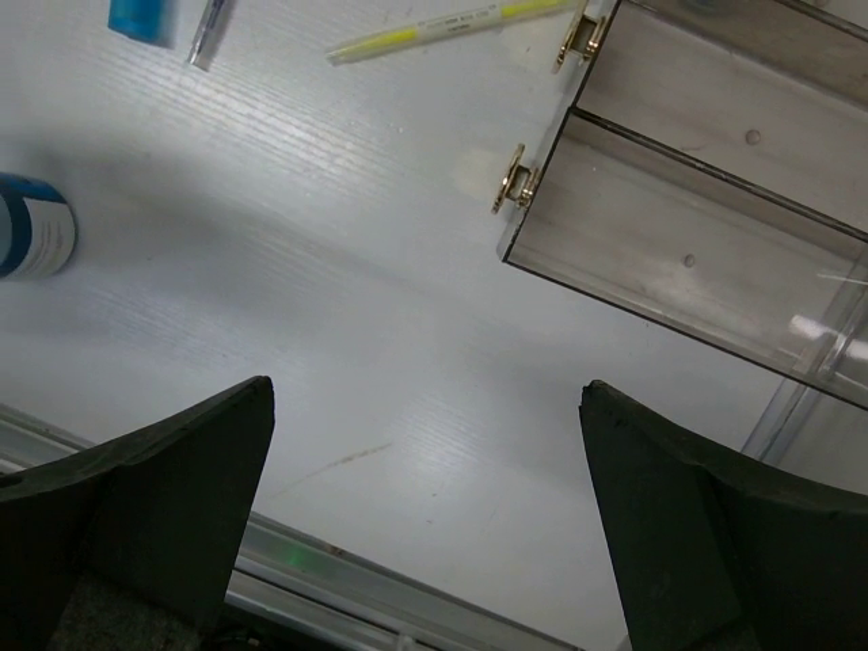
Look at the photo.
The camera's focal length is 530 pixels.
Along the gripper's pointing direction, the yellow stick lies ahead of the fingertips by 24 centimeters.
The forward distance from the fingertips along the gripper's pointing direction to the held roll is 15 centimeters.
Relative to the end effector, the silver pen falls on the left.
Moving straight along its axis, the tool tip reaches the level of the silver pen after 24 centimeters.
